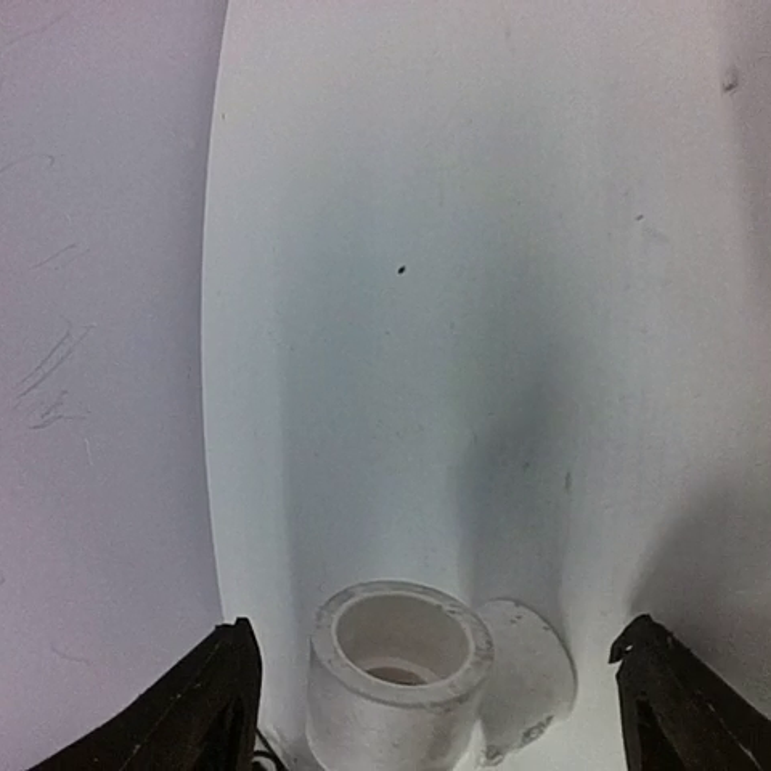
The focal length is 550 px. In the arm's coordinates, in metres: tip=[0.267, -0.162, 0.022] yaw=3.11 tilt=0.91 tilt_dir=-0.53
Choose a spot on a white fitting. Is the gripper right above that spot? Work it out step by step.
White fitting: pixel (400, 654)
Where the gripper would land: (447, 652)
Gap right in the picture ≈ -0.011 m
Gap up in the picture ≈ -0.004 m
Picture right, in the arm's axes = (cos(yaw), sin(yaw)) = (cos(3.11), sin(3.11)) = (-1.000, 0.032)
Picture up, in the arm's axes = (-sin(yaw), cos(yaw)) = (-0.032, -1.000)
Move = gap right × picture right + gap up × picture up = -0.011 × (-1.000, 0.032) + (-0.004) × (-0.032, -1.000) = (0.011, 0.004) m
New position = tip + move = (0.267, -0.162) + (0.011, 0.004) = (0.278, -0.158) m
Length of the move = √(0.011² + 0.004²) = 0.012 m
Lined up (within 0.02 m)? 0.012 < 0.02, so yes
